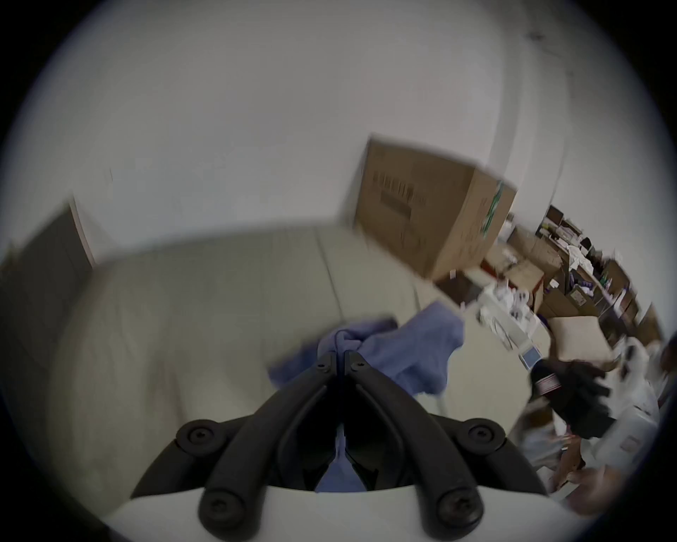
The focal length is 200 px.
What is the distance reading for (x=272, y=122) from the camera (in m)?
0.645

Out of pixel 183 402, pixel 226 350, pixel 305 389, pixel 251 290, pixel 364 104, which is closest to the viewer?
pixel 305 389

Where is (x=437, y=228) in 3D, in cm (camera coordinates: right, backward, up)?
(36.1, -66.5, 15.7)

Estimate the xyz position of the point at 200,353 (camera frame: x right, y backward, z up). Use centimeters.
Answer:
(-31.8, -36.6, -18.7)

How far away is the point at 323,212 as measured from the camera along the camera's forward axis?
3.374 ft

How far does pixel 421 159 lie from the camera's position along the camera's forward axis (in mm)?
656

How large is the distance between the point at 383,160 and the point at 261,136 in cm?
55.8

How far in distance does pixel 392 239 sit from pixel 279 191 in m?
0.568

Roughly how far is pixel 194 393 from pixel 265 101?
0.973 meters

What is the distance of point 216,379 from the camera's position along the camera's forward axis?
33.0 centimetres

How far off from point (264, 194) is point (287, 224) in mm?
190

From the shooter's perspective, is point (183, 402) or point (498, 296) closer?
point (183, 402)

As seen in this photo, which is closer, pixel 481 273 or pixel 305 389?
pixel 305 389

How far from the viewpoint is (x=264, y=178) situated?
78.1cm

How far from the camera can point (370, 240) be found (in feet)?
3.061

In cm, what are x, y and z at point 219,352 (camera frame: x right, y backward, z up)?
(-27.2, -38.1, -18.4)

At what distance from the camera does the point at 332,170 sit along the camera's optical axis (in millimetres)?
906

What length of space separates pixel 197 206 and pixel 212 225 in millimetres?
115

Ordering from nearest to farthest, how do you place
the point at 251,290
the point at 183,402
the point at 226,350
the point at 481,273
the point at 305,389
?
the point at 305,389 → the point at 183,402 → the point at 226,350 → the point at 251,290 → the point at 481,273

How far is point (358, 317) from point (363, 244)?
1.440 ft

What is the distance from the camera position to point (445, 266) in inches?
28.28

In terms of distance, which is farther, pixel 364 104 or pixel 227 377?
pixel 364 104

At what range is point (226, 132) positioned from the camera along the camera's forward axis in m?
0.583
